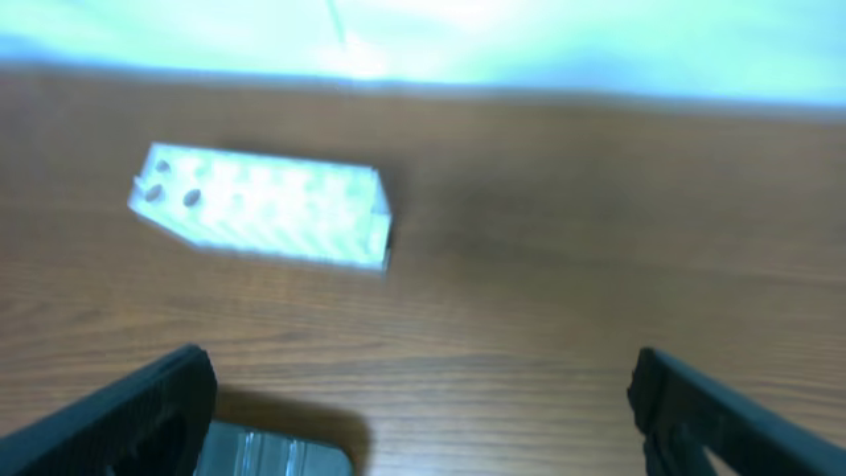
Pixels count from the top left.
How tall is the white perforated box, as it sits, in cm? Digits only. 9.2
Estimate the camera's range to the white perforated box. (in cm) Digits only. 31.0
